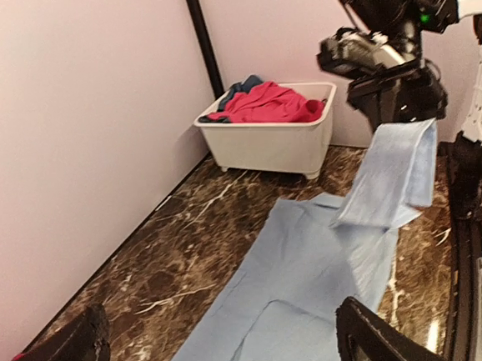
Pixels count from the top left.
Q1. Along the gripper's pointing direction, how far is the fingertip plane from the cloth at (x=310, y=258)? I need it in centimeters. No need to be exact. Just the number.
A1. 32

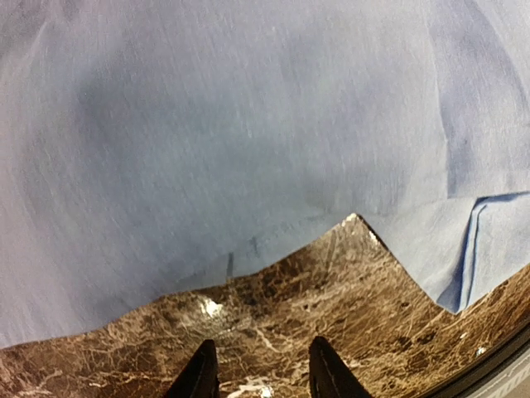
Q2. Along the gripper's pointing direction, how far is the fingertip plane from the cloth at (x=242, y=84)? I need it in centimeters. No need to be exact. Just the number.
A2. 3

